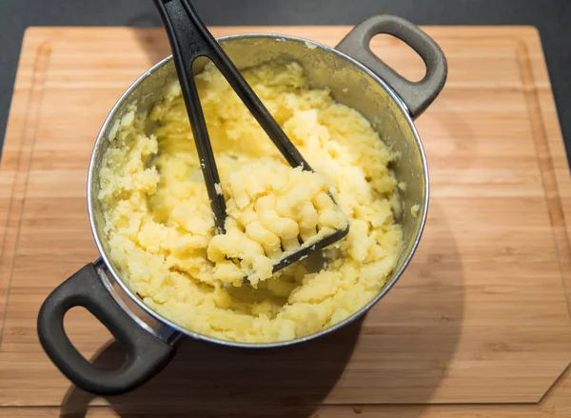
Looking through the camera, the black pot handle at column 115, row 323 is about 44.5 cm away.
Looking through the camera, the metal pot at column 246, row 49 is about 52.8 cm away.
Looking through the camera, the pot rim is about 43.9 cm away.
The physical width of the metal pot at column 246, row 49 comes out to 20.1 cm.
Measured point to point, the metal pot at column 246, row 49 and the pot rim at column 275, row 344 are 20.0 cm apart.
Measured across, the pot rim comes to 19.6 cm.
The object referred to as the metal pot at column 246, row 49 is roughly 31.0 cm long.
